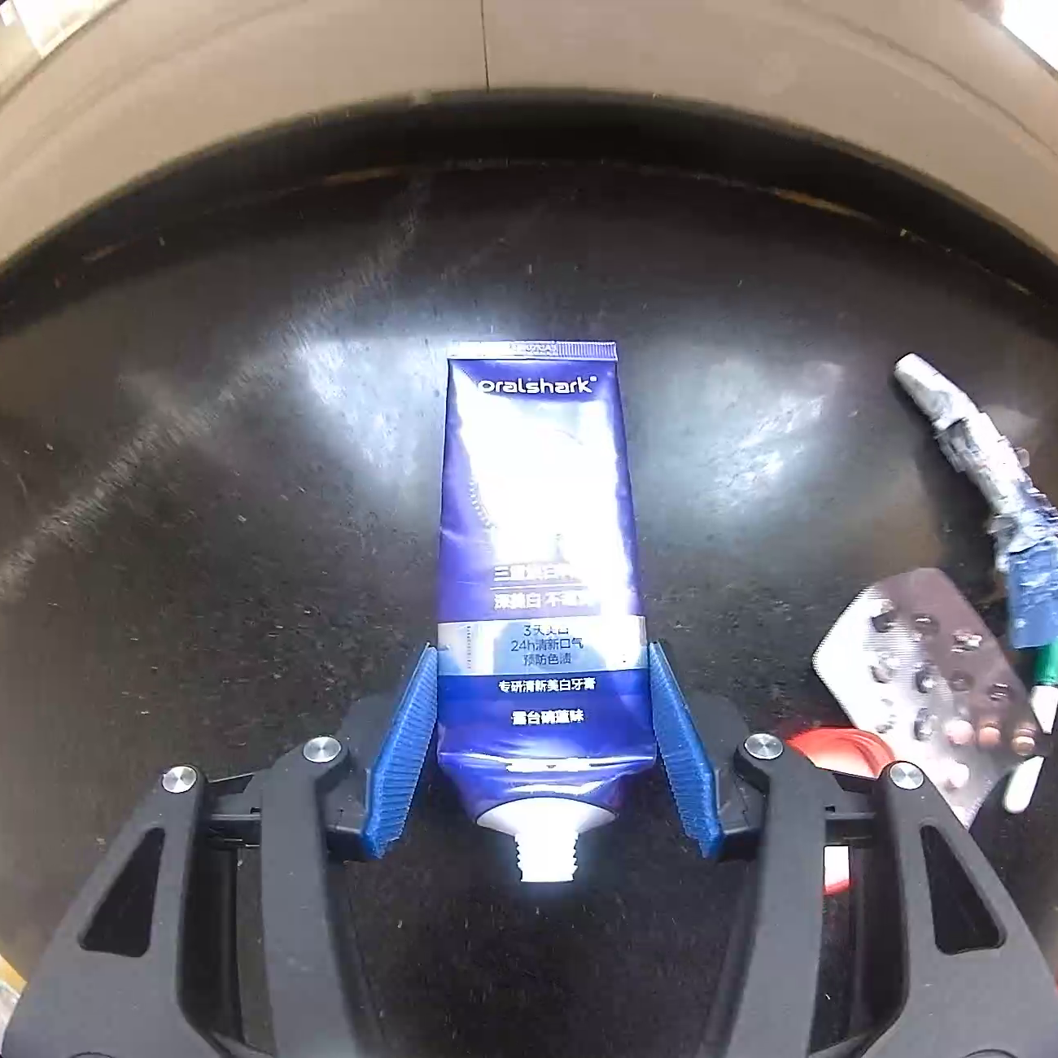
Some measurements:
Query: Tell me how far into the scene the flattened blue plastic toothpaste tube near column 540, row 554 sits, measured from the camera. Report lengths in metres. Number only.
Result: 0.125
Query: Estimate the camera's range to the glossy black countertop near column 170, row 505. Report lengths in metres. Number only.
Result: 0.160
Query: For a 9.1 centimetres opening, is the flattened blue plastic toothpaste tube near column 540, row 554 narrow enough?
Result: yes
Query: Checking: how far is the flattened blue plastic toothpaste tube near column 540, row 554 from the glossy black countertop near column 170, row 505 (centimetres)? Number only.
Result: 15.0
